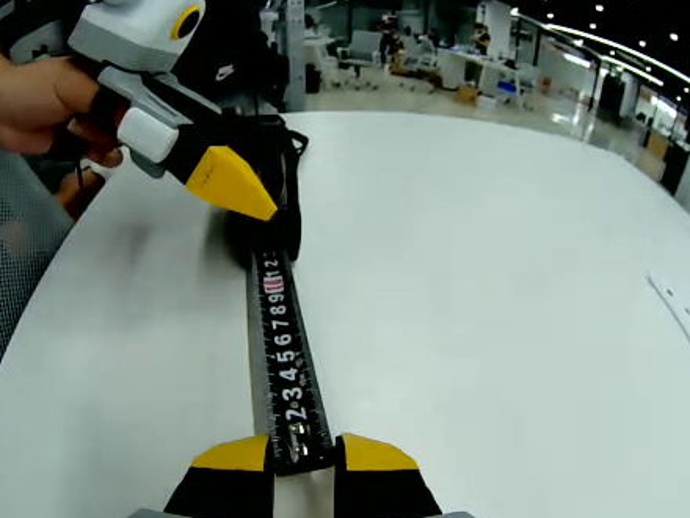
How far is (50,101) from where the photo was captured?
0.130 m

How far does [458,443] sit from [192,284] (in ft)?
0.607

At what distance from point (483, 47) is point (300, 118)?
219.28 inches

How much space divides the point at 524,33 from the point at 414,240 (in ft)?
20.063

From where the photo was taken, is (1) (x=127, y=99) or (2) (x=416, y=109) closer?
(1) (x=127, y=99)

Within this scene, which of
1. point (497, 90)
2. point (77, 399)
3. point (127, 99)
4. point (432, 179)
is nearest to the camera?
point (77, 399)

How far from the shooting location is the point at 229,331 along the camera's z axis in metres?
0.178

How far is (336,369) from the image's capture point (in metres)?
0.164

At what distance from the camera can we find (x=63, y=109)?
0.139m

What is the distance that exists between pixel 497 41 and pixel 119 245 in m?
6.024

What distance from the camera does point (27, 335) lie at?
0.147 meters

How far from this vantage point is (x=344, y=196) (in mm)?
301

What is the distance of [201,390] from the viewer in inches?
5.76

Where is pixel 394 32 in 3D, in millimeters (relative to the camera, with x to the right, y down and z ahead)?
(920, -3704, 4509)

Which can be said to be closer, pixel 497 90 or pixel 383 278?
pixel 383 278

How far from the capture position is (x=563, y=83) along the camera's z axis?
402.5cm

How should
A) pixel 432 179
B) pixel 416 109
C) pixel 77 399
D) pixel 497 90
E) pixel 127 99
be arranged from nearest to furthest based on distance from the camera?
pixel 77 399 < pixel 127 99 < pixel 432 179 < pixel 416 109 < pixel 497 90

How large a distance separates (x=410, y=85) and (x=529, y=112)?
1.777 meters

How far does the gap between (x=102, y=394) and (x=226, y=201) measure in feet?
0.432

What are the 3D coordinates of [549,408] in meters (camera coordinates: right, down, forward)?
(0.113, 0.078, 0.142)

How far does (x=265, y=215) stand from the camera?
193 mm

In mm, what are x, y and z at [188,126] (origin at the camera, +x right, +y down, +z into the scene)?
(-87, -77, 164)

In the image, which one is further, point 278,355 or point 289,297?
point 289,297
